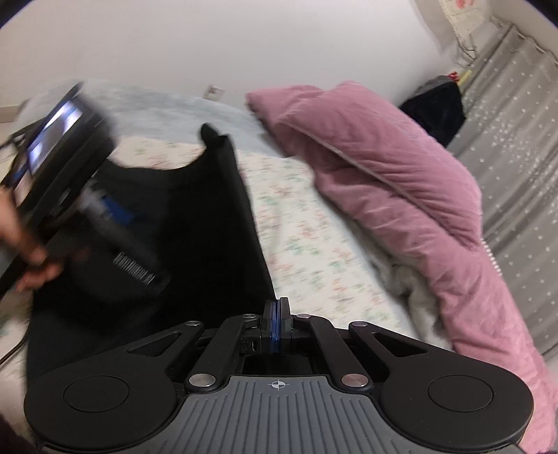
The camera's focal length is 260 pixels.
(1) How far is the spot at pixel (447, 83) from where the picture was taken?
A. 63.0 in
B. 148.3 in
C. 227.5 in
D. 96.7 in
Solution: A.
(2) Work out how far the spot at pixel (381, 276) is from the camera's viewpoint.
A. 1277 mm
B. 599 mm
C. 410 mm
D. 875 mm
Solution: B.
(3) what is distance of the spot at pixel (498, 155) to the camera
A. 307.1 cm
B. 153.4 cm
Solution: B.
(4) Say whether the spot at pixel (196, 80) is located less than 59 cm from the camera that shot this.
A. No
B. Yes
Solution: A.
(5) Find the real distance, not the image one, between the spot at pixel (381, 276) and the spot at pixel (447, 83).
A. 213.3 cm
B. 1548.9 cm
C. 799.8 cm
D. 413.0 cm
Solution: A.
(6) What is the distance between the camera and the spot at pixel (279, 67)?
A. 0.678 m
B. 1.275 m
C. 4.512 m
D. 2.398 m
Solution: B.
